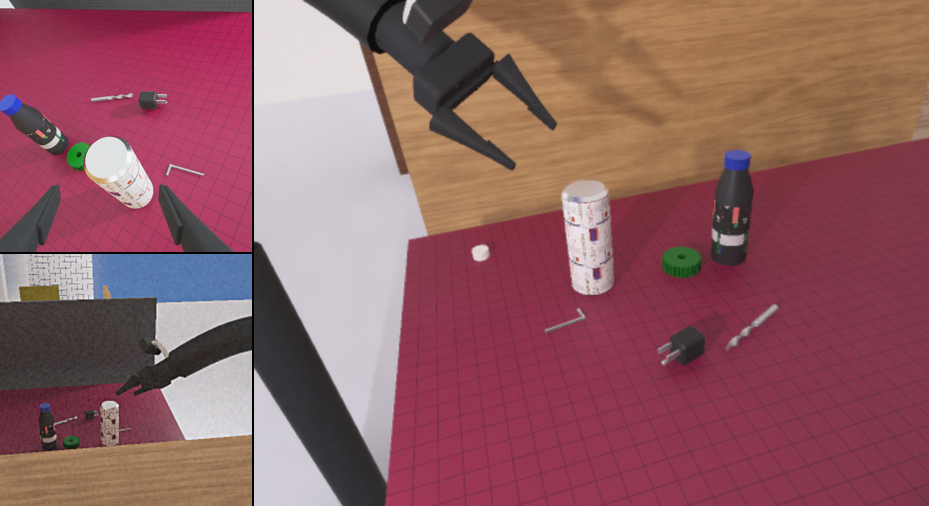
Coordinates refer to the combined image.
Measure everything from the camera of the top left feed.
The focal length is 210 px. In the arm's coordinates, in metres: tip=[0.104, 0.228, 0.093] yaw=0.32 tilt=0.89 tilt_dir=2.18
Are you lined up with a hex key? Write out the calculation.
Hex key: pixel (182, 169)
Spot straight below the gripper: (153, 225)
Gap right in the picture: about 0.053 m
Gap up in the picture: about 0.073 m
Picture right, in the arm's axes = (cos(yaw), sin(yaw)) = (cos(0.32), sin(0.32)) = (0.949, 0.315)
Picture up, in the arm's axes = (-sin(yaw), cos(yaw)) = (-0.315, 0.949)
Move = gap right * picture right + gap up * picture up = 0.053 * (0.949, 0.315) + 0.073 * (-0.315, 0.949) = (0.027, 0.086) m
New position = tip + move = (0.104, 0.228) + (0.027, 0.086) = (0.131, 0.314) m
Length of the move = sqrt(0.027^2 + 0.086^2) = 0.090 m
Lined up (within 0.02 m)? 0.090 >= 0.02, so no
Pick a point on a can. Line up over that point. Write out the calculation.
Can: pixel (118, 171)
Spot straight below the gripper: (153, 225)
Gap right in the picture: about -0.007 m
Gap up in the picture: about 0.032 m
Picture right, in the arm's axes = (cos(yaw), sin(yaw)) = (cos(0.32), sin(0.32)) = (0.949, 0.315)
Picture up, in the arm's axes = (-sin(yaw), cos(yaw)) = (-0.315, 0.949)
Move = gap right * picture right + gap up * picture up = -0.007 * (0.949, 0.315) + 0.032 * (-0.315, 0.949) = (-0.017, 0.028) m
New position = tip + move = (0.104, 0.228) + (-0.017, 0.028) = (0.087, 0.256) m
Length of the move = sqrt((-0.017)^2 + 0.028^2) = 0.033 m
Lined up already (within 0.02 m)? 0.033 >= 0.02, so no
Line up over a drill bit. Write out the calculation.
Drill bit: pixel (111, 97)
Spot straight below the gripper: (153, 225)
Gap right in the picture: about -0.057 m
Gap up in the picture: about 0.242 m
Picture right, in the arm's axes = (cos(yaw), sin(yaw)) = (cos(0.32), sin(0.32)) = (0.949, 0.315)
Picture up, in the arm's axes = (-sin(yaw), cos(yaw)) = (-0.315, 0.949)
Move = gap right * picture right + gap up * picture up = -0.057 * (0.949, 0.315) + 0.242 * (-0.315, 0.949) = (-0.130, 0.212) m
New position = tip + move = (0.104, 0.228) + (-0.130, 0.212) = (-0.026, 0.440) m
Length of the move = sqrt((-0.130)^2 + 0.212^2) = 0.249 m
Lined up already (within 0.02 m)? 0.249 >= 0.02, so no
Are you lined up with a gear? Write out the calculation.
Gear: pixel (76, 156)
Spot straight below the gripper: (153, 225)
Gap right in the picture: about -0.121 m
Gap up in the picture: about 0.118 m
Picture right, in the arm's axes = (cos(yaw), sin(yaw)) = (cos(0.32), sin(0.32)) = (0.949, 0.315)
Picture up, in the arm's axes = (-sin(yaw), cos(yaw)) = (-0.315, 0.949)
Move = gap right * picture right + gap up * picture up = -0.121 * (0.949, 0.315) + 0.118 * (-0.315, 0.949) = (-0.152, 0.074) m
New position = tip + move = (0.104, 0.228) + (-0.152, 0.074) = (-0.048, 0.302) m
Length of the move = sqrt((-0.152)^2 + 0.074^2) = 0.169 m
Lined up (within 0.02 m)? 0.169 >= 0.02, so no
